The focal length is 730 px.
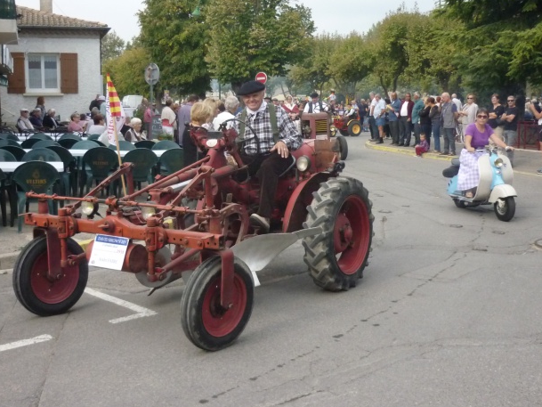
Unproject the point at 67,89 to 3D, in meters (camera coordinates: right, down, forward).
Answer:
(-9.56, -5.34, 34.12)

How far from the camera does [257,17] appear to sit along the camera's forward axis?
3364 cm

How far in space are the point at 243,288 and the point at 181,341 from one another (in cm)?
66

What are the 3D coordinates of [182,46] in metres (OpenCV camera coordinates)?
(-6.54, -11.51, 53.55)

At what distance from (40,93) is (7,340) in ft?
98.8

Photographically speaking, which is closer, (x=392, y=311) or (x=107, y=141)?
(x=392, y=311)

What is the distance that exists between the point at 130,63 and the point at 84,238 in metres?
64.1

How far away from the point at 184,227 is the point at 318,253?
1236 millimetres

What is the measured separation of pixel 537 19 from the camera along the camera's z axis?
24.1 m

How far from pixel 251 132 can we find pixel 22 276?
2.44 metres

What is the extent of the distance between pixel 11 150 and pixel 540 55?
55.5 ft

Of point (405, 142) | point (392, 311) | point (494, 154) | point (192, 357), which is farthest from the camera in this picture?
point (405, 142)

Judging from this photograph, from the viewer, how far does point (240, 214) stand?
6.44m

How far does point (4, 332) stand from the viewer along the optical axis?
600cm

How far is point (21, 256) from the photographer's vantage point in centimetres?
602

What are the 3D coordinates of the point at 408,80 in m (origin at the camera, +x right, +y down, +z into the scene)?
(8.99, -8.01, 47.78)

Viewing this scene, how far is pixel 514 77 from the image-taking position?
23.7 m

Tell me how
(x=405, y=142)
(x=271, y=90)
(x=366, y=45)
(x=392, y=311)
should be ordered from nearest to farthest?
1. (x=392, y=311)
2. (x=405, y=142)
3. (x=366, y=45)
4. (x=271, y=90)

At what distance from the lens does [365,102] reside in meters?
37.0

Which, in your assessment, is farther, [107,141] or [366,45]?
[366,45]

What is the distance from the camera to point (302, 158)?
23.1ft

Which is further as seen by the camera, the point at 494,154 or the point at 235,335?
the point at 494,154

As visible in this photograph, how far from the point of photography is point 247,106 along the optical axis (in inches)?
280
